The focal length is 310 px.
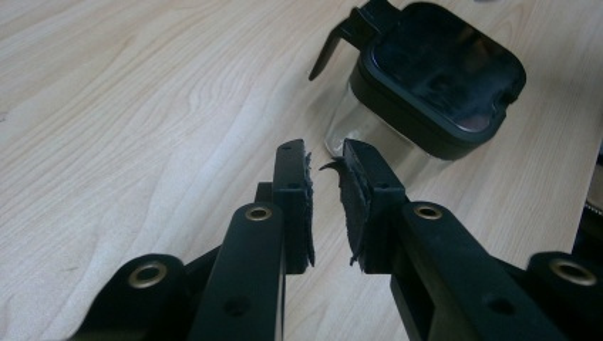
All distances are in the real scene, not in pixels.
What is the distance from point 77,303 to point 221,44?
0.201 metres

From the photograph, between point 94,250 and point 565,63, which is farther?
point 565,63

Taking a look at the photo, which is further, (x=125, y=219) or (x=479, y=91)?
(x=125, y=219)

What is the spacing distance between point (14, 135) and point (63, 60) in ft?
0.214

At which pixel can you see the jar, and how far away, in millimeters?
[370, 124], 172 millimeters

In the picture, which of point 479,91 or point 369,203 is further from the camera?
point 479,91

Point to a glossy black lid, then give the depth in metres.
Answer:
(440, 70), 0.146 metres

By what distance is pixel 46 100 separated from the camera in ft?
0.678

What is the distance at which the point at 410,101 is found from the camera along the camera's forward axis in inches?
5.44

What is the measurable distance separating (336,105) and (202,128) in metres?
0.102

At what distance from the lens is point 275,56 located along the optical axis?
0.830 feet

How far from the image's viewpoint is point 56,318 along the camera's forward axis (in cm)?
15.7

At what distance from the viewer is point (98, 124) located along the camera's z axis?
8.08 inches

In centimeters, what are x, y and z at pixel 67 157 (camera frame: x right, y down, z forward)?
(-14.8, -0.9, 19.3)

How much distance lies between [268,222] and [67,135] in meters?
0.194

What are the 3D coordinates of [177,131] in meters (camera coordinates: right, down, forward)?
(-0.086, -0.027, 0.212)

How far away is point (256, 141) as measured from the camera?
0.218 metres

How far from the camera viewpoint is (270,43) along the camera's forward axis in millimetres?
258

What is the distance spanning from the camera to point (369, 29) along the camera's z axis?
0.160 metres
